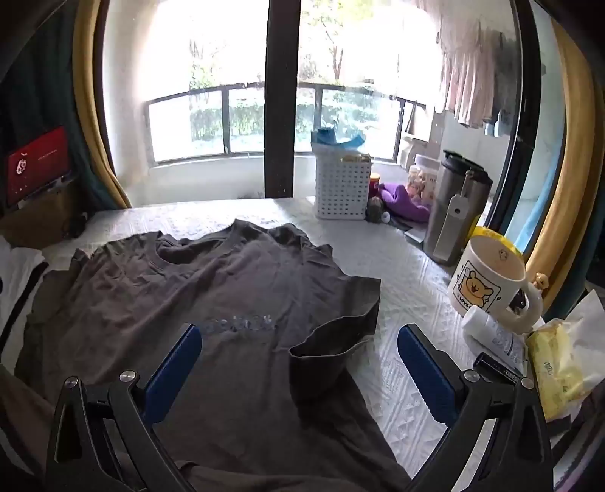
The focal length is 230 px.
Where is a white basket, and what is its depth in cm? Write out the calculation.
Location: (341, 183)
Edges: (315, 183), (369, 185)
Apparent size = √((369 - 315)² + (185 - 183)²) = 54 px
Real size ≈ 9.6 cm
Depth = focal length × real size / apparent size = 230 × 9.6 / 54 = 40.9 cm
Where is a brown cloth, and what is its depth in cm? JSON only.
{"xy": [269, 410], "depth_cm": 16.5}
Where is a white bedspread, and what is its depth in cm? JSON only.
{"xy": [368, 250], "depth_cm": 35.5}
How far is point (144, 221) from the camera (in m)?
0.424
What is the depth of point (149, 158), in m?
1.597
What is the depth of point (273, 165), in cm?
50.5
